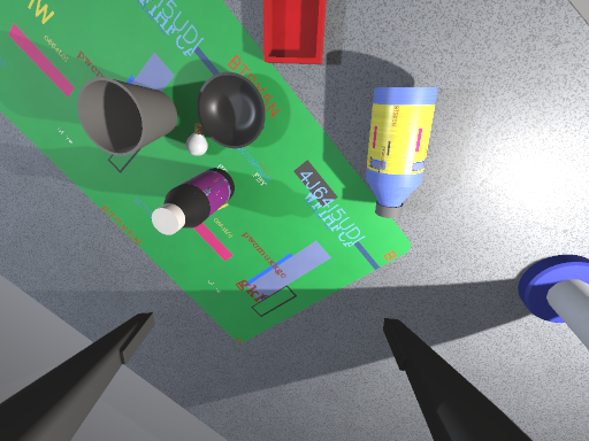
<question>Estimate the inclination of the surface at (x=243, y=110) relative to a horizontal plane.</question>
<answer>0°</answer>
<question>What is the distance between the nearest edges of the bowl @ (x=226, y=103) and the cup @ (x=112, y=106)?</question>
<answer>1.5 in</answer>
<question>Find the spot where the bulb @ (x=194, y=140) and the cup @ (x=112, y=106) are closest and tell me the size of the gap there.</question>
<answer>1.0 in</answer>
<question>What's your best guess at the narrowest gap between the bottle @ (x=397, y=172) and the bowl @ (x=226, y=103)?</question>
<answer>4.6 in</answer>
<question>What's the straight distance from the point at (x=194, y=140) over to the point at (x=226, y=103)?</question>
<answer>2.3 in</answer>
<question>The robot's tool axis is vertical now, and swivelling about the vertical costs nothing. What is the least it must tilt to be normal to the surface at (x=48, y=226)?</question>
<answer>0°</answer>
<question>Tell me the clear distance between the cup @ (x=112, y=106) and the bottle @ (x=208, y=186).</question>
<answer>2.2 in</answer>
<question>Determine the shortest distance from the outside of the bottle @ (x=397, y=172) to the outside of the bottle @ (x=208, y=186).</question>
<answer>6.9 in</answer>
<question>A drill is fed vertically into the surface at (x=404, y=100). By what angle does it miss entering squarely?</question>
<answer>6°</answer>
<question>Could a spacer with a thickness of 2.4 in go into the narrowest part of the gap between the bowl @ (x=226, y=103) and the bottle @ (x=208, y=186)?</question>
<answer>No</answer>
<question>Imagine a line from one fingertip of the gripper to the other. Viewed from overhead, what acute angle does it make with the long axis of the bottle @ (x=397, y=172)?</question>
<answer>89°</answer>
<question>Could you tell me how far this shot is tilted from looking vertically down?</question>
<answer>26°</answer>
